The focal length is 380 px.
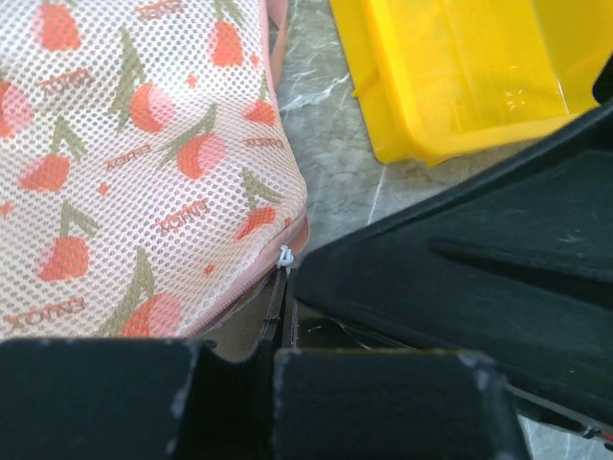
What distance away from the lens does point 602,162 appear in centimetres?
8.0

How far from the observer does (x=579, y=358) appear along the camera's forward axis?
0.068 m

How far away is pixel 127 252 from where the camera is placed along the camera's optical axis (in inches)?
6.25

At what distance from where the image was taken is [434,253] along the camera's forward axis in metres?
0.084

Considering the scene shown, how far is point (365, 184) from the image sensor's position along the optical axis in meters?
0.265

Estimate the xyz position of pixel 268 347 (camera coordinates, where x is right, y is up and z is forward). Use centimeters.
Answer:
(-0.7, -2.3, 7.5)

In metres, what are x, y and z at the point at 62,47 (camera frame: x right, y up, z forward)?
(-0.117, 0.089, 0.178)

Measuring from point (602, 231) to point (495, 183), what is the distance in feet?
0.073

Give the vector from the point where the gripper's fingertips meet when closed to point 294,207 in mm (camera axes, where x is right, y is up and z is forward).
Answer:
(1, 28, 13)

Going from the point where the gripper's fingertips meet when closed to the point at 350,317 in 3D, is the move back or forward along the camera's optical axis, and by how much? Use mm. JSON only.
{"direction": "back", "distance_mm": 65}

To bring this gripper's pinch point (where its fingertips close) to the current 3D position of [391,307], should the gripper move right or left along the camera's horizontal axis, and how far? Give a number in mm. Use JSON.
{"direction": "right", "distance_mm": 25}

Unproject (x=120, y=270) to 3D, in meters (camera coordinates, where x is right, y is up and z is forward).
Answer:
(-0.078, -0.016, 0.157)

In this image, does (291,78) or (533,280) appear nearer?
(533,280)

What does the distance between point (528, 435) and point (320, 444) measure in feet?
1.084

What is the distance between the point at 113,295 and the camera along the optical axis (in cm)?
15.5

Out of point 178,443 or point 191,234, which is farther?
point 191,234

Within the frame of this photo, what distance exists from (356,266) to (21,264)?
150 millimetres

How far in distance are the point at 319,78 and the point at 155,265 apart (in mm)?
180

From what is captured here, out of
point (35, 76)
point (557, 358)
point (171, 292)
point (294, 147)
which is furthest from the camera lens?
point (294, 147)

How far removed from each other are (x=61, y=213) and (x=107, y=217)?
0.021 m

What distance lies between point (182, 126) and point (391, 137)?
0.432 feet

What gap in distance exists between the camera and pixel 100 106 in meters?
0.181

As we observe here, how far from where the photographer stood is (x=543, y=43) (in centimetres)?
35.2

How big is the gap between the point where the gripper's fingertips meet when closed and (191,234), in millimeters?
47

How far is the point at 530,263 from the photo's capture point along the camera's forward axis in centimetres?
7.4

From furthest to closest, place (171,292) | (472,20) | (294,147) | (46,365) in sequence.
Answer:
1. (472,20)
2. (294,147)
3. (171,292)
4. (46,365)
